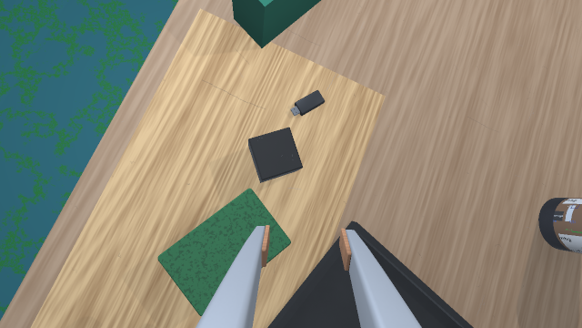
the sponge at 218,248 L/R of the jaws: Left
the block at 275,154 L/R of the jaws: Left
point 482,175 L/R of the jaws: Right
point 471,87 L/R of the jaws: Right
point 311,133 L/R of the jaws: Right
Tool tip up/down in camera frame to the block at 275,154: Up
